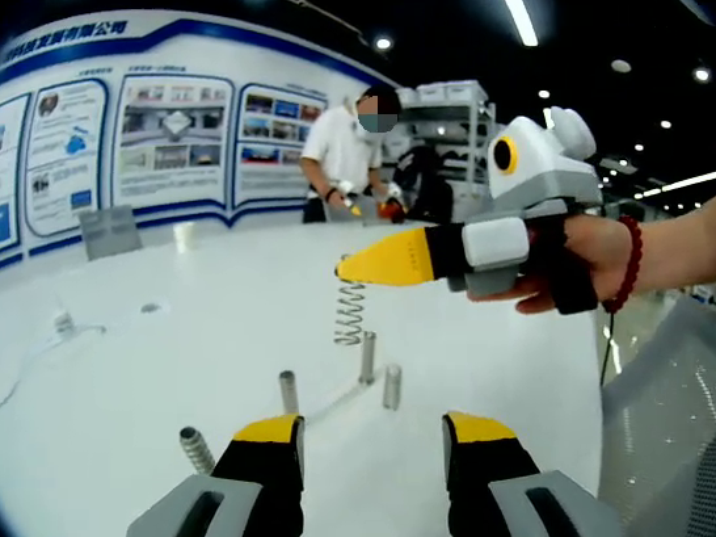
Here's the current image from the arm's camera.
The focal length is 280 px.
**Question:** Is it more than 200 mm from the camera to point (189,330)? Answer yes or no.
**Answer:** yes

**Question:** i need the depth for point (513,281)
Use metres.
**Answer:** 0.140 m

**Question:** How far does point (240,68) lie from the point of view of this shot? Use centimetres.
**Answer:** 173.5 cm

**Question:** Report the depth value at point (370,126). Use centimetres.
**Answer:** 134.1 cm

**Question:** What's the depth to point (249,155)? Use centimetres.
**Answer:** 210.2 cm

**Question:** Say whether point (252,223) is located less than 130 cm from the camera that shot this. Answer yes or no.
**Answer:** no

